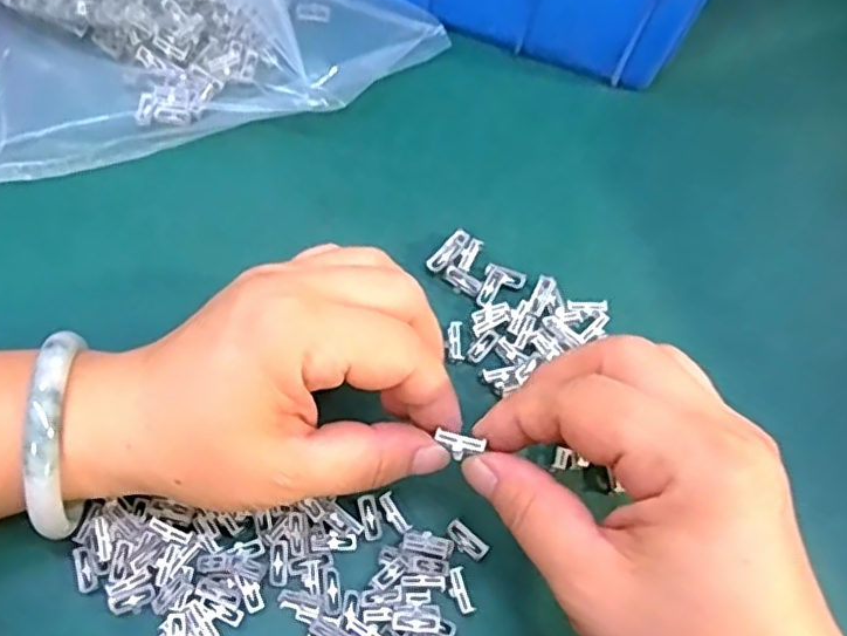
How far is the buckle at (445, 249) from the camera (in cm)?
30.5
